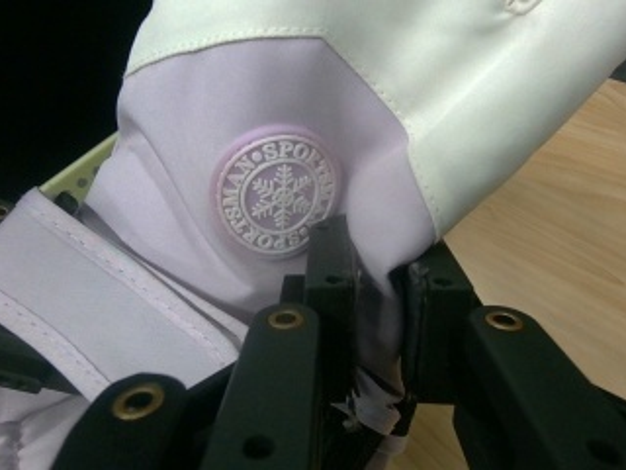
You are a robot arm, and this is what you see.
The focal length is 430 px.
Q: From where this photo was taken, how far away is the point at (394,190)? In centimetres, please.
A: About 8.1 centimetres from the camera.
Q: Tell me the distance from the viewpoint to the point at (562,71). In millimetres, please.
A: Around 74 millimetres.
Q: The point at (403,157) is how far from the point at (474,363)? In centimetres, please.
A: approx 3.8 centimetres
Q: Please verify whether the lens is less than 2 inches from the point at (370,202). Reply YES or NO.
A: NO.
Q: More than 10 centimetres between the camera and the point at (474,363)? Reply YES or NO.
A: NO.
